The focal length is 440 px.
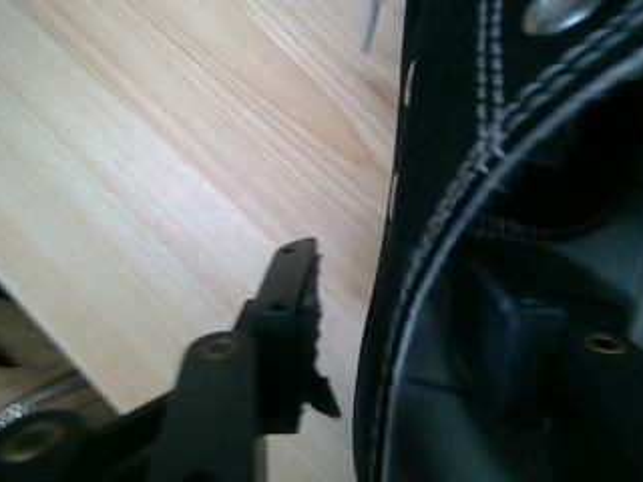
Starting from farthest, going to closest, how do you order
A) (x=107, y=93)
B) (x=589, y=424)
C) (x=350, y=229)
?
(x=107, y=93), (x=350, y=229), (x=589, y=424)

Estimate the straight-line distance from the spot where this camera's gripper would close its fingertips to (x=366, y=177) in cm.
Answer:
3.4

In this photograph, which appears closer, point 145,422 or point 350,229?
point 145,422

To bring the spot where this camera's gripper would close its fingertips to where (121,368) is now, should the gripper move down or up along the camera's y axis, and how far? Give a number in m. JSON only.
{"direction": "down", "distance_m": 0.038}

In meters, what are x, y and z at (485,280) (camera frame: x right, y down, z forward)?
(0.029, 0.007, 0.076)

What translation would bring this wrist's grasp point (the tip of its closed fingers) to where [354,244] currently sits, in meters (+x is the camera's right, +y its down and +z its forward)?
(-0.006, -0.006, 0.022)

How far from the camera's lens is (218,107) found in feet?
0.48

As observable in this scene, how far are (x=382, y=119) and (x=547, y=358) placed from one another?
88mm

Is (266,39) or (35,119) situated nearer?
(266,39)

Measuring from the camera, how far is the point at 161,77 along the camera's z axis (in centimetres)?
15.3

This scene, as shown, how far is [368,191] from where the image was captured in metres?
0.13

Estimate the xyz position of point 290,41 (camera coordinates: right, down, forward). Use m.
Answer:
(-0.010, -0.064, 0.140)

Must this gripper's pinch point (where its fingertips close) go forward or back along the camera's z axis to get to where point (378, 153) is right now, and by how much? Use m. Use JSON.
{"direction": "forward", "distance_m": 0.020}

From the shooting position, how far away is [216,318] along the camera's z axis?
0.481ft

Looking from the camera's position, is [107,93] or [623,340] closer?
[623,340]

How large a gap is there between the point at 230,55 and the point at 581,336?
132 mm

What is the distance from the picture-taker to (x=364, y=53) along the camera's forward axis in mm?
133

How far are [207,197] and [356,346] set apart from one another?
6.9 centimetres

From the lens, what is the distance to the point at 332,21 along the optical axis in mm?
136

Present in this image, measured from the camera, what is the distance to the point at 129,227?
0.16 meters

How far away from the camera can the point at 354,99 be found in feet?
0.44

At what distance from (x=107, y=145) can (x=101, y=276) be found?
0.05 meters

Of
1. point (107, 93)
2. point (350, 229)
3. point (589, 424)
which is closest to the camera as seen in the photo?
point (589, 424)

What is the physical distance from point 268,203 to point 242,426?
95 mm

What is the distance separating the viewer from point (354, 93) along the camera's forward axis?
134 millimetres

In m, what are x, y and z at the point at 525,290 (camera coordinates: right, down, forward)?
(0.034, 0.008, 0.070)

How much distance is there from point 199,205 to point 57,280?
63mm
